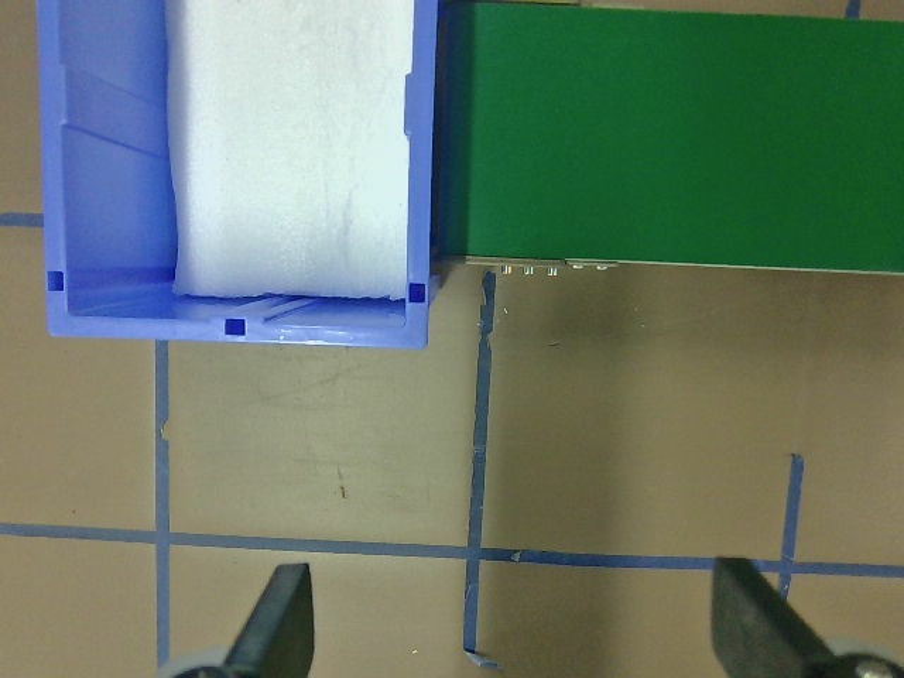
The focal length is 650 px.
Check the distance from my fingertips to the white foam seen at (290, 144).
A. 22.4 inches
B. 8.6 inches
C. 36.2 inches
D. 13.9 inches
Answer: D
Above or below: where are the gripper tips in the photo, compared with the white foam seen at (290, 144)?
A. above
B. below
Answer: B
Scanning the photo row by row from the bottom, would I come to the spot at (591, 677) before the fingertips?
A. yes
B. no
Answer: A
